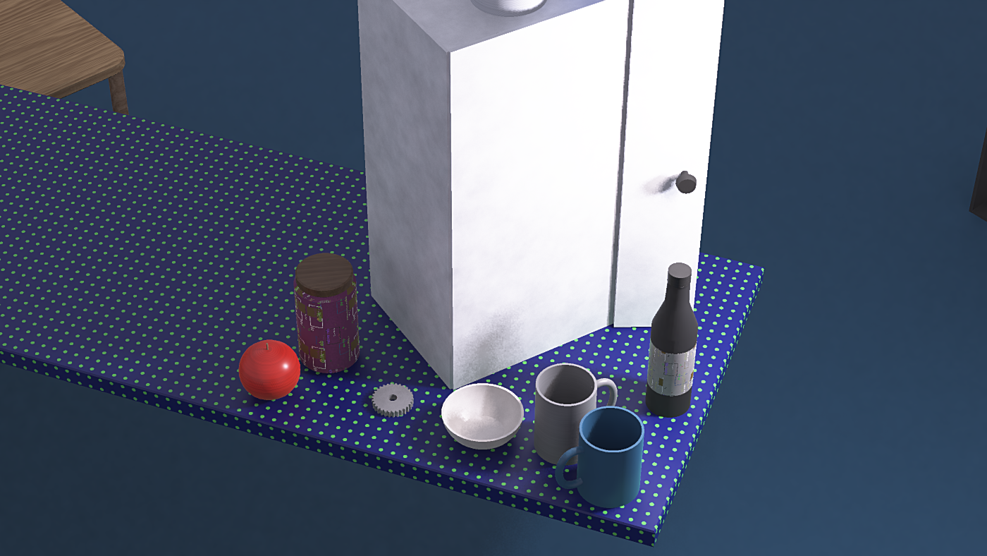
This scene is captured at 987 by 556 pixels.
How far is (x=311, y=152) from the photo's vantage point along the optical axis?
410.6 centimetres

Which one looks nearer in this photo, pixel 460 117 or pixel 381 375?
pixel 460 117

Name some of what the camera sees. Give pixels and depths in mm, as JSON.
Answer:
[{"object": "bottle", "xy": [672, 348], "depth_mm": 2493}, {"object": "jar", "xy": [326, 312], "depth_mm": 2554}]

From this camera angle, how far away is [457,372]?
102.13 inches

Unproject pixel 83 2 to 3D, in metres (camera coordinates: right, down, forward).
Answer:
(-0.953, -0.640, 4.533)

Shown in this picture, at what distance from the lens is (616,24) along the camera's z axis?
2374mm

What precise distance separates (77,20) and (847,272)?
1.558 metres

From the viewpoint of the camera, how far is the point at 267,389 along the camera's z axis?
8.372 ft

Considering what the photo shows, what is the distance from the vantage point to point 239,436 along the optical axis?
3.478 m

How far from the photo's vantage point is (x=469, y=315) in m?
2.541

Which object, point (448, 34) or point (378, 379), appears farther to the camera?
point (378, 379)

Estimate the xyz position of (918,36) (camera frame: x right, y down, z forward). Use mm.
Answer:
(971, -551, 4451)

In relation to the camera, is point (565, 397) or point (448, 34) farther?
point (565, 397)

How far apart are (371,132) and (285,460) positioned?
1.049m

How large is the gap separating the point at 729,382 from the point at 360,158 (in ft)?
3.206

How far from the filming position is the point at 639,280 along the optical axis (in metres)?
2.648

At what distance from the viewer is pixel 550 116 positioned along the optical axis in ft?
7.892

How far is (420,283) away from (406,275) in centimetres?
4.1
